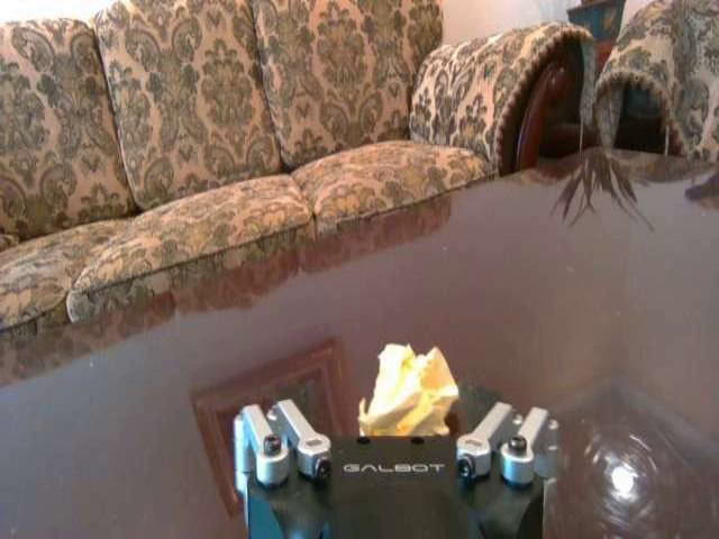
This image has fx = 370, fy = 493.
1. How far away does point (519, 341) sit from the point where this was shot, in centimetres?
approx. 27.0 centimetres
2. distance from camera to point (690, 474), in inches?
approx. 6.6 inches
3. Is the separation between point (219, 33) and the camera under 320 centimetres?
yes
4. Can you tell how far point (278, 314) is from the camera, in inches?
approx. 15.0 inches
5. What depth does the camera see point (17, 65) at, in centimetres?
approx. 115.3 centimetres
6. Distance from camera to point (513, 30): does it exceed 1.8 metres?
no
